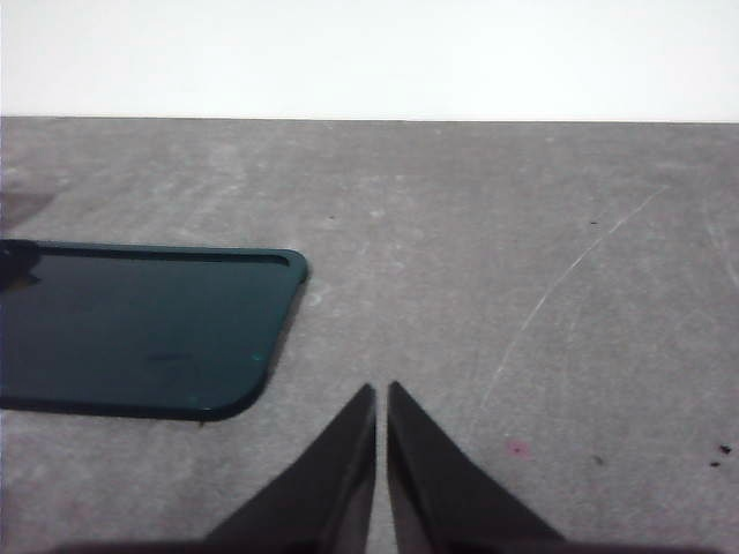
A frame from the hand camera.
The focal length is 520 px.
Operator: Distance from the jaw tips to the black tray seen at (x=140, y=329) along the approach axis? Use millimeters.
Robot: 190
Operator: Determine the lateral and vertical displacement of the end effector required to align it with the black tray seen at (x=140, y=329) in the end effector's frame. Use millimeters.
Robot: 150 to the left; 78 down
